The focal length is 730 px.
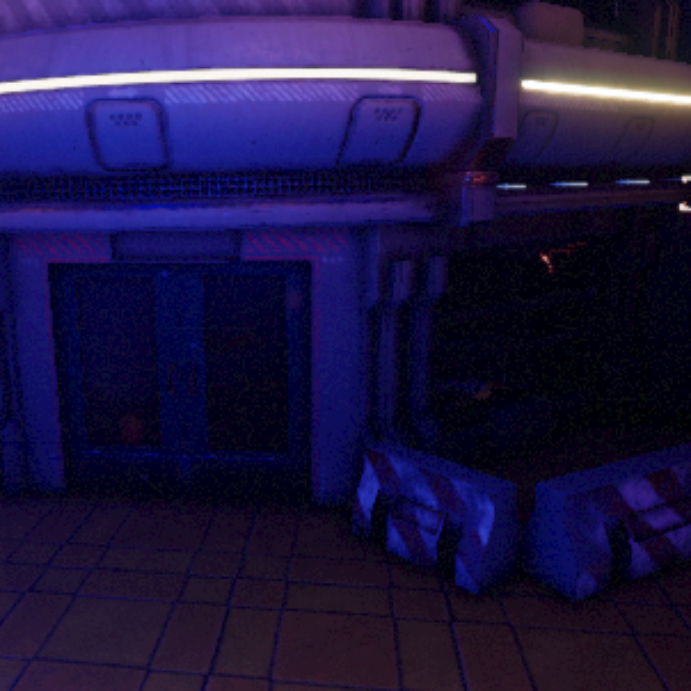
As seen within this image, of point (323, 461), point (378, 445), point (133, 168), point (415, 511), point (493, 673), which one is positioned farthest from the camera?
point (323, 461)

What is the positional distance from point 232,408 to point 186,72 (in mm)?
3589

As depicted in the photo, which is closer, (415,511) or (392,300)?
(415,511)

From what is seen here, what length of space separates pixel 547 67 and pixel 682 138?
2.98 m

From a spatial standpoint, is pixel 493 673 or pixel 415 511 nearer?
pixel 493 673

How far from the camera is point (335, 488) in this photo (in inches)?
310

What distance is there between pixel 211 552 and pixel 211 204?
3229 millimetres

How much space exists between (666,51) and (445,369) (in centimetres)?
510

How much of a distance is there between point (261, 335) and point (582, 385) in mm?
5475

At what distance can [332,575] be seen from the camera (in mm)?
6512

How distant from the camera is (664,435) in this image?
1055 centimetres

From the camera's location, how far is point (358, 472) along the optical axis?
25.7 feet

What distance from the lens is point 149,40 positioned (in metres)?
5.58

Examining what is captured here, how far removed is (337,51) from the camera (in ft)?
19.3

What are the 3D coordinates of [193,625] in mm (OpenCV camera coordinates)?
(-1227, 2216, 5626)

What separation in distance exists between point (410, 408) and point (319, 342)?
4.28ft

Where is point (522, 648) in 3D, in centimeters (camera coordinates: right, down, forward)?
(125, 224, 565)

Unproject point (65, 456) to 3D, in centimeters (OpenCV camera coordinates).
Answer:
(-321, 127, 790)

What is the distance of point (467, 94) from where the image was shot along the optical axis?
21.4 ft

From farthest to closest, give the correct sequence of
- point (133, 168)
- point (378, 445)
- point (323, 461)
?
point (323, 461), point (378, 445), point (133, 168)

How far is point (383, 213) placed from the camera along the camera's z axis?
6661 mm

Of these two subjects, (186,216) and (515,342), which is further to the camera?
(515,342)

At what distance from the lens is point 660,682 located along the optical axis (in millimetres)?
5389
